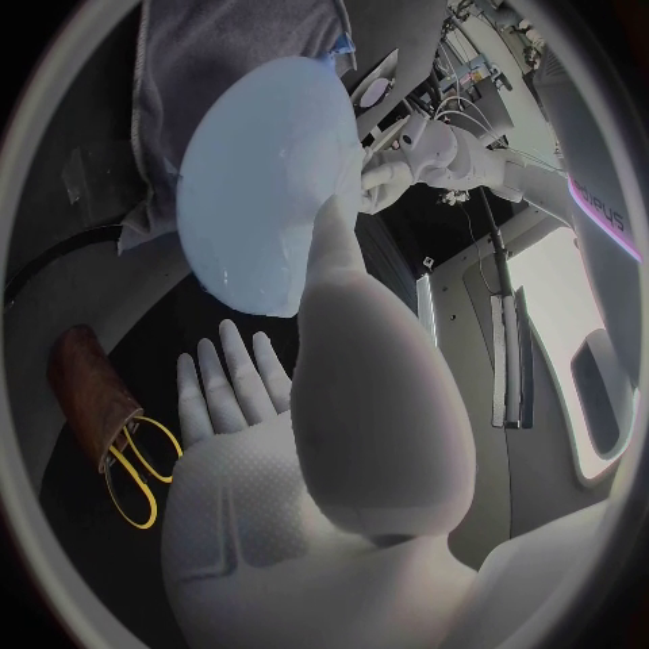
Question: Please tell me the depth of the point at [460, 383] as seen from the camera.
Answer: Around 1.24 meters.

